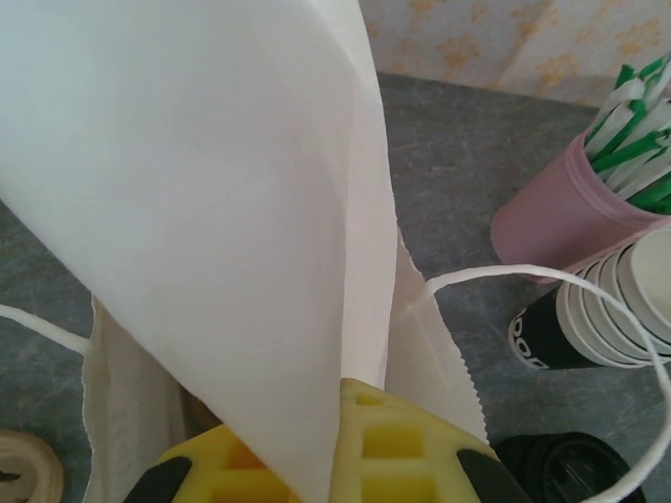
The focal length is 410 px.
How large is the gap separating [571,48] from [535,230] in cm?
30.2

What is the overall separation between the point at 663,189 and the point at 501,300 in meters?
0.190

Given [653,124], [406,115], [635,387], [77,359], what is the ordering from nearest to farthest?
1. [653,124]
2. [77,359]
3. [635,387]
4. [406,115]

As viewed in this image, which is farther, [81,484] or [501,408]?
[501,408]

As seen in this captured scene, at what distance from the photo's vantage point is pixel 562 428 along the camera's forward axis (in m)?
0.405

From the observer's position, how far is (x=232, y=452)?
0.064 meters

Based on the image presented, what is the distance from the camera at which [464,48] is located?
550 mm

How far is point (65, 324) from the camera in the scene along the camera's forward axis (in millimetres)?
370

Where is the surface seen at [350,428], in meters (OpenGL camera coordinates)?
(0.003, -0.030, -0.070)

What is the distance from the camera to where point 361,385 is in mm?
89

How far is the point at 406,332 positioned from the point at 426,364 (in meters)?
0.013

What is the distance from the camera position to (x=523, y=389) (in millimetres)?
414

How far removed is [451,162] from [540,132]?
0.156 metres

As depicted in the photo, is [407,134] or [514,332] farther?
[407,134]

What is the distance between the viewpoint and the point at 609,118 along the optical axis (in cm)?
30.0

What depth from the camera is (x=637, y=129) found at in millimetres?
296

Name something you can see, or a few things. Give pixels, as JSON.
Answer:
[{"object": "tissue paper", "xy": [210, 210]}]

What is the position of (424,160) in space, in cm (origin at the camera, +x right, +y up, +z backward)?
(11.7, 11.4, -51.3)
